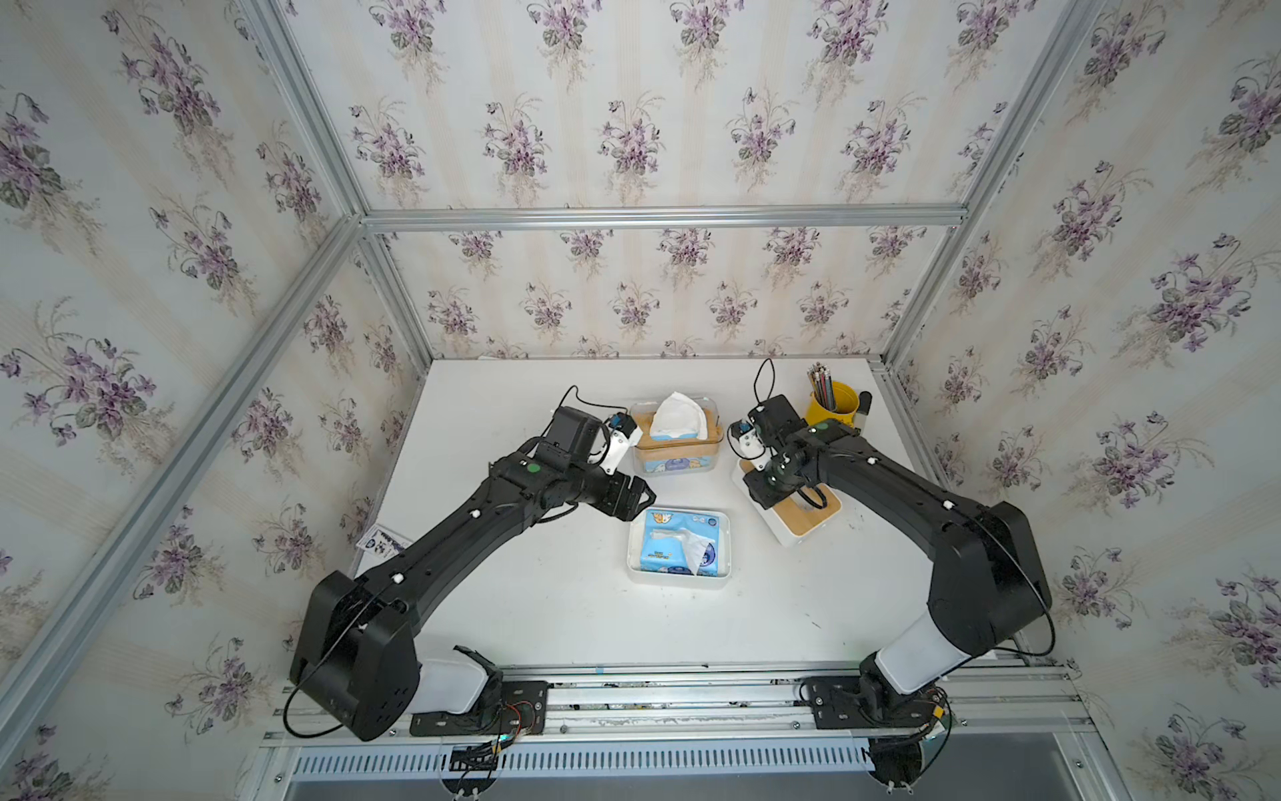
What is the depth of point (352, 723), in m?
0.41
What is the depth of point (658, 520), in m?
0.88
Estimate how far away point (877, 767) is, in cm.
70.8
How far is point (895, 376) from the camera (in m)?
1.28
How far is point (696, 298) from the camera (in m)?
1.16
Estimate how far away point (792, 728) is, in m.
0.73
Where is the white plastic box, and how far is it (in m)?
(667, 542), 0.849 m
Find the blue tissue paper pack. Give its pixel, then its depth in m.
(678, 416), 0.984 m
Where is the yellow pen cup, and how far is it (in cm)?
(845, 402), 101.8 cm
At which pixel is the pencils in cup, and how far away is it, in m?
(820, 378), 0.969 m
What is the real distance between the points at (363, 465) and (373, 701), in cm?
70.3
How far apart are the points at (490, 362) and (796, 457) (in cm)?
86.6
